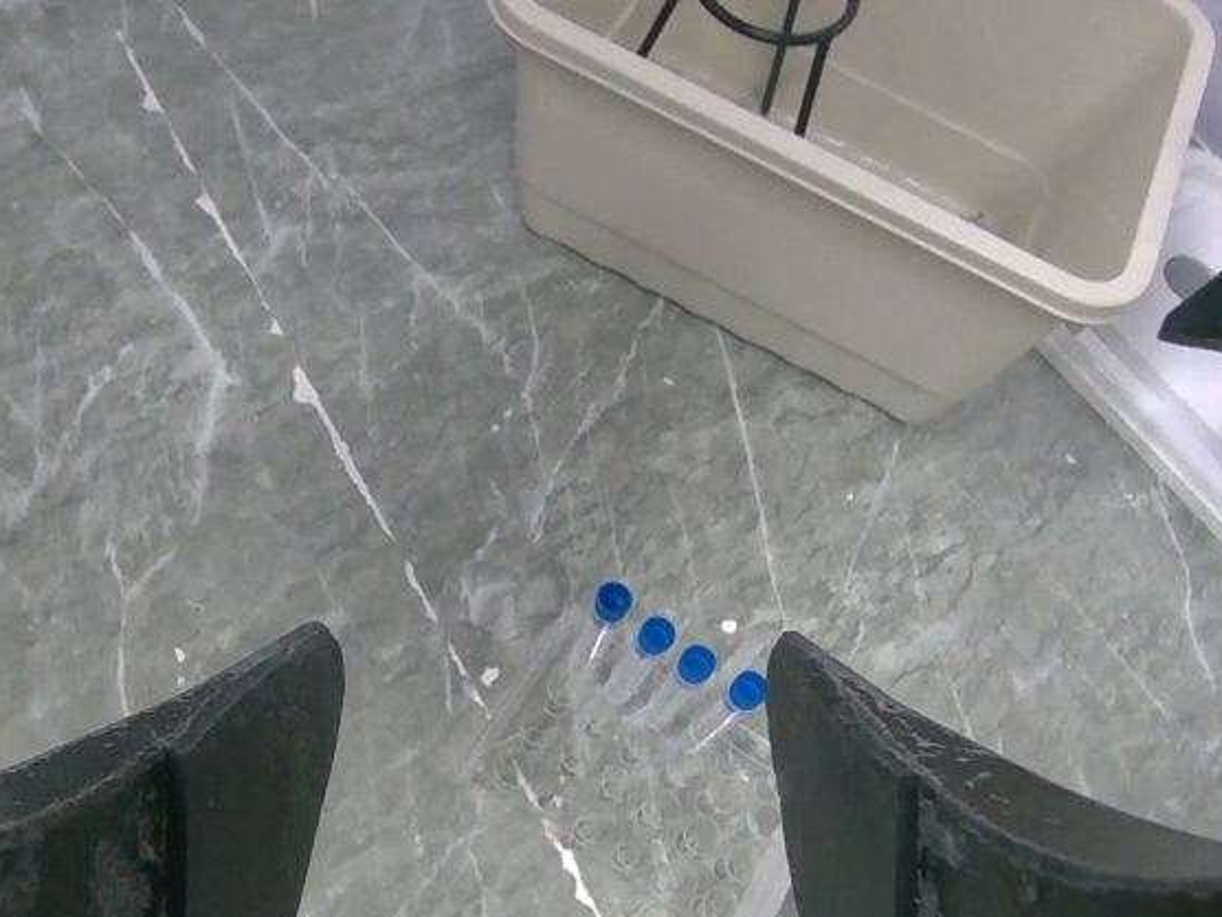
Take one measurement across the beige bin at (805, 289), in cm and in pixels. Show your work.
True size ≈ 29.1 cm
Edges: (521, 211), (1170, 211)
Apparent size = 1170 - 521 = 649 px
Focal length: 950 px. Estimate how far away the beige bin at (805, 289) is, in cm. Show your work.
Depth = focal length * true size / apparent size = 950 * 29.1 / 649 = 42.6 cm
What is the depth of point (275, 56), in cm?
52.6
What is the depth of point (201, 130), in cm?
49.8
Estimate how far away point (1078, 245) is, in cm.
43.5
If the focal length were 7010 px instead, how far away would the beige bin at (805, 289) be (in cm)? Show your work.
Depth = focal length * true size / apparent size = 7010 * 29.1 / 649 = 314.3 cm
